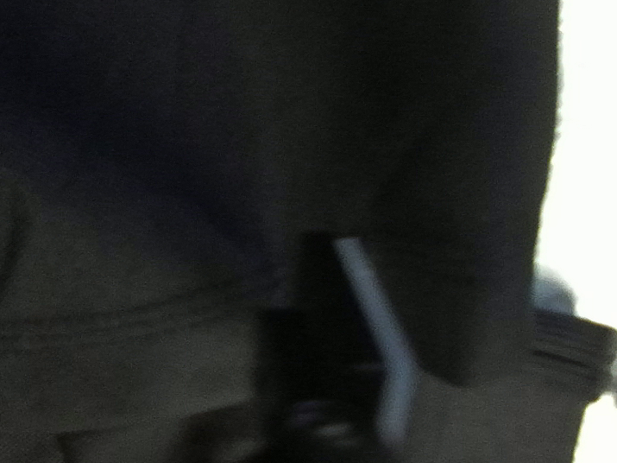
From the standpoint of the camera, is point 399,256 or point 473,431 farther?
point 473,431

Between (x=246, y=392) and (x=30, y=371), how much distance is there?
4.2 centimetres

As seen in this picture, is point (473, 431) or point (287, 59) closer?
point (287, 59)

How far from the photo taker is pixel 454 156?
0.553 ft

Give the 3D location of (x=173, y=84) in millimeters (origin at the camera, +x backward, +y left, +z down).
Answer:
(-163, 23, -26)

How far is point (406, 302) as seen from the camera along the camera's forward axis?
17.9cm

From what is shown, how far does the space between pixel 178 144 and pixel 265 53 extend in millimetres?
21

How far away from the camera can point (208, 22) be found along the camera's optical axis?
16.2 cm

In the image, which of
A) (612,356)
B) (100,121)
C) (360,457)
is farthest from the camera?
(612,356)

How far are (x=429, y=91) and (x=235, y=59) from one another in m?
0.033

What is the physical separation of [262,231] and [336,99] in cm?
2.6

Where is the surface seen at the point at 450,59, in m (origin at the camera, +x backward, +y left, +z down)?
(-0.166, -0.022, -0.028)

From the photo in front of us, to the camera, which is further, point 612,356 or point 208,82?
point 612,356

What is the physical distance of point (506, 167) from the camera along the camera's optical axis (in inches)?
6.59

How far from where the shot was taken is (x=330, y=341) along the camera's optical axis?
0.124m

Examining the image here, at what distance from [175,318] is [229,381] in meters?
0.019

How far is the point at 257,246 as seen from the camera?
0.172 m

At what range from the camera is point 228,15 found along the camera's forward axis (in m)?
0.163

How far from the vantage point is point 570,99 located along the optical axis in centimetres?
18.9

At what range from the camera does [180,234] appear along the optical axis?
164 mm

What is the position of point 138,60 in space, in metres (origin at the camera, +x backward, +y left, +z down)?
(-0.161, 0.029, -0.029)

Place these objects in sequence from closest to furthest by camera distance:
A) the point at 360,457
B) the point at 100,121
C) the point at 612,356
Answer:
the point at 360,457 → the point at 100,121 → the point at 612,356
